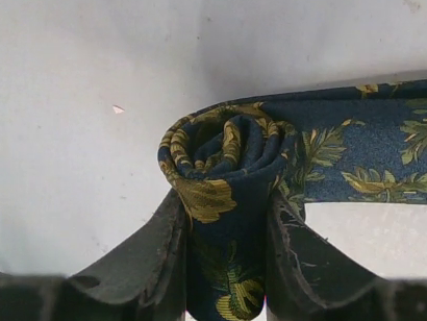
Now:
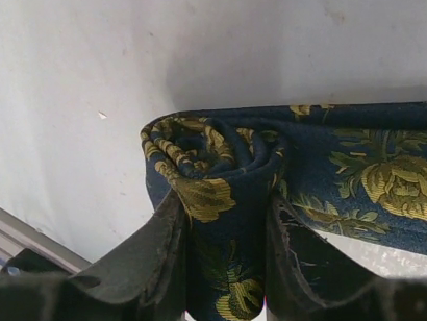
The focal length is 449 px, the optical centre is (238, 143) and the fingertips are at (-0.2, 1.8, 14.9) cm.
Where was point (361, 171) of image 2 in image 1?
out of view
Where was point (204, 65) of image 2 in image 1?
[267, 50]
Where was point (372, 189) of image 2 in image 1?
out of view
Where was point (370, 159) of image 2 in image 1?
out of view
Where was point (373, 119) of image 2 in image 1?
out of view
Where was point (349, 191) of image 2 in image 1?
[412, 156]
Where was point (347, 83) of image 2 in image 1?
[412, 64]
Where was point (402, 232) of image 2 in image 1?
out of view
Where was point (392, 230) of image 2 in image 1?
out of view
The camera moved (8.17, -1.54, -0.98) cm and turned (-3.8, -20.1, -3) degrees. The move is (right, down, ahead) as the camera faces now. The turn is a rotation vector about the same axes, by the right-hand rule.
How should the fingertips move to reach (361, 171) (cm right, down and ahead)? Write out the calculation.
Same point in image 1: out of view, so can't triangulate
Depth: about 13.4 cm
Right of the camera = (x - centre x) * depth / focal length = (361 - 238) * 13.4 / 449 = 3.7 cm
Down from the camera = (y - centre y) * depth / focal length = (171 - 143) * 13.4 / 449 = 0.8 cm
Offset = (right, down, depth) - fingertips = (3.7, 0.8, 13.4) - (-0.2, 1.8, 14.9) = (3.9, -1.0, -1.5) cm
Between the fingers? maybe
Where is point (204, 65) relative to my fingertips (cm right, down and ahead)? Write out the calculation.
Same point in image 1: (267, 50)
Lens distortion: small
Without the rotation = (267, 50) rotated by (3.8, 20.1, 3) degrees = (445, 14)
Disparity in x = 445 - 204 = 241 px
Pixels from centre = 445 - 238 = 207 px
Depth = (focal length * move right - pixels from centre * move ahead) / disparity = (449 * 8.17 - 207 * (-0.98)) / 241 = (3668.33 - (-202.86)) / 241 = 3871.19 / 241 = 16.1 cm
Right of the camera = (x - centre x) * depth / focal length = (204 - 238) * 16.1 / 449 = -1.2 cm
Down from the camera = (y - centre y) * depth / focal length = (65 - 143) * 16.1 / 449 = -2.8 cm
Offset = (right, down, depth) - fingertips = (-1.2, -2.8, 16.1) - (-0.2, 1.8, 14.9) = (-1.0, -4.6, 1.2) cm
Between the fingers? no
